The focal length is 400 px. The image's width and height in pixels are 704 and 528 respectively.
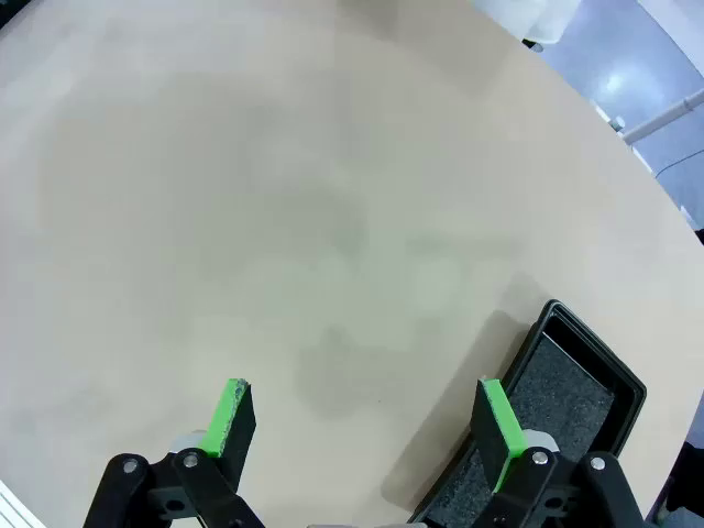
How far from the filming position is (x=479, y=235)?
278 millimetres

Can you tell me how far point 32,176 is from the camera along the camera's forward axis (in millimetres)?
228

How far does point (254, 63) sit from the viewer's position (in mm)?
271

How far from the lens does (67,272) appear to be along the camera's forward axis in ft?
0.74

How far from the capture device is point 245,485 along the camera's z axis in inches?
8.87

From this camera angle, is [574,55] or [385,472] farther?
[574,55]

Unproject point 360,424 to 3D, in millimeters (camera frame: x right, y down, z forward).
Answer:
(4, 98, 244)

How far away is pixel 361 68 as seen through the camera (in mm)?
285

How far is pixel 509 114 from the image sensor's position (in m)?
0.30

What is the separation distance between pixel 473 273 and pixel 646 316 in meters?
0.19

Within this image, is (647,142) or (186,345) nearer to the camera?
(186,345)

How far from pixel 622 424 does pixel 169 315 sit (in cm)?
35.0

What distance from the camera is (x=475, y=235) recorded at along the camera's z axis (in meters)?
0.28

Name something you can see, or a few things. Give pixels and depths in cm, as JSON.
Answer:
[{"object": "shallow black tray", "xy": [598, 370], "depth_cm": 26.3}]

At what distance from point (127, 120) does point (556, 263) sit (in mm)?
349

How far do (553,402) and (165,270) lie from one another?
0.29 meters

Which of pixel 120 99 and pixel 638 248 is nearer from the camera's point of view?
pixel 120 99

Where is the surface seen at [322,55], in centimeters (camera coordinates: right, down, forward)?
(-2.5, -17.2, 28.1)
